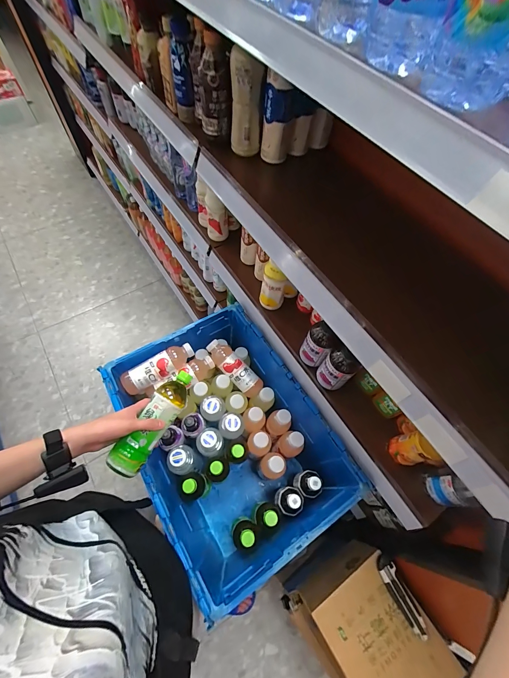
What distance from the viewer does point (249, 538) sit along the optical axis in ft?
2.10

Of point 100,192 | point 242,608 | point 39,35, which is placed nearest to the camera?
point 242,608

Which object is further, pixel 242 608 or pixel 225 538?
pixel 242 608

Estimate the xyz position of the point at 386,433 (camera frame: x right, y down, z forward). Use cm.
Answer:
(31.9, 22.8, 69.7)

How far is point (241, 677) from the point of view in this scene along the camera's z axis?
1001 mm

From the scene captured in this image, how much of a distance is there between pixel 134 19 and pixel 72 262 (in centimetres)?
147.5

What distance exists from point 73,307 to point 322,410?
165.9cm

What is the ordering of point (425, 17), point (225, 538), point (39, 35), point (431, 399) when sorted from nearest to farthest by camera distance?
point (425, 17) < point (431, 399) < point (225, 538) < point (39, 35)

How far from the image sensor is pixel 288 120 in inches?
23.67

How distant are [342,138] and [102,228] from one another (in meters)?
1.91

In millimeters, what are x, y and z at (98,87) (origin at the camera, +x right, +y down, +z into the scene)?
(-728, -1178, 1352)

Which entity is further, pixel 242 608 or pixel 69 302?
pixel 69 302

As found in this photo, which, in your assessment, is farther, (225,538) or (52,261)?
(52,261)

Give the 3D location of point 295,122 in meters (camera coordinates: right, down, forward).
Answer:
(0.087, -0.460, 0.613)

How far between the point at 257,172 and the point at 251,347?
474 mm

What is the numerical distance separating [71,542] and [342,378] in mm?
532

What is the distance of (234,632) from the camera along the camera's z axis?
3.435 ft

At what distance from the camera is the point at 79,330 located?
5.363ft

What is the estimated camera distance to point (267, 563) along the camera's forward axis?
582mm

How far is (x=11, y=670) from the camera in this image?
203mm

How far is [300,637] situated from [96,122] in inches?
100.25

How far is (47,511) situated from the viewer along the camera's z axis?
370 mm

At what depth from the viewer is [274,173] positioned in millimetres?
680
